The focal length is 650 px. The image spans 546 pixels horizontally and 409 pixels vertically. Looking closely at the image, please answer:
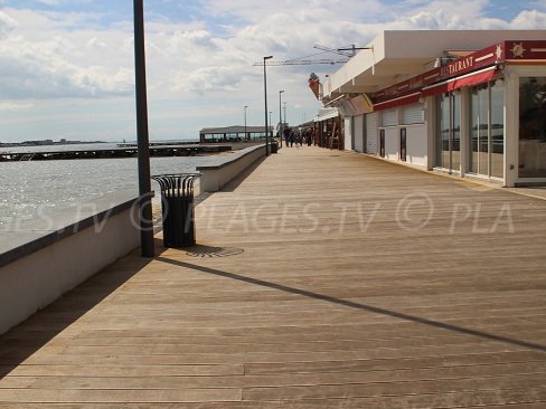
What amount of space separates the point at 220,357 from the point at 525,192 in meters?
11.4

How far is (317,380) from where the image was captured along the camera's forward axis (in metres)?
3.79

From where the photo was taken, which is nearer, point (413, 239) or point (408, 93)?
point (413, 239)

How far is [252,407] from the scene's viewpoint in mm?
3439

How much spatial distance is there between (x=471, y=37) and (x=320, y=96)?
36011mm

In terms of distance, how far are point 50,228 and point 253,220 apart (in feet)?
17.3

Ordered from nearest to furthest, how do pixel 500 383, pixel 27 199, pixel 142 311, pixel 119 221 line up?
pixel 500 383 → pixel 142 311 → pixel 119 221 → pixel 27 199

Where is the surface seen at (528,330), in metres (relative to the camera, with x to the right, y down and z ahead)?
(1.83, 0.90, 4.64)

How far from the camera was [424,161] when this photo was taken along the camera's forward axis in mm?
23222

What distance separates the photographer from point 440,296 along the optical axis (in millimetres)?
5652

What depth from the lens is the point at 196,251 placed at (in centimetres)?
810

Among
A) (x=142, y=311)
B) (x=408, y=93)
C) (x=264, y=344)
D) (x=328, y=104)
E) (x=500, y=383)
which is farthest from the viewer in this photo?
(x=328, y=104)

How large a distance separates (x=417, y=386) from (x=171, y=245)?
5.27 m

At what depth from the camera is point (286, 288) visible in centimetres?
608

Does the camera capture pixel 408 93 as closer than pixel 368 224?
No

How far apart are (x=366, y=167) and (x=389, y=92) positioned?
4475mm

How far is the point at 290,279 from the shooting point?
6455 millimetres

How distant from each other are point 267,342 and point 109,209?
11.2ft

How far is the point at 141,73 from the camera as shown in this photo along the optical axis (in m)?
7.62

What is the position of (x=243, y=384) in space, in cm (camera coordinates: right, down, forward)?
(-17, 104, 374)

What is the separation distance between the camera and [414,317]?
501 cm

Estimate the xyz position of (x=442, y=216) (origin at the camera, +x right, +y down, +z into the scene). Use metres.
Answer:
(2.83, 0.20, 10.83)

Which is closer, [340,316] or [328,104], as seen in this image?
[340,316]
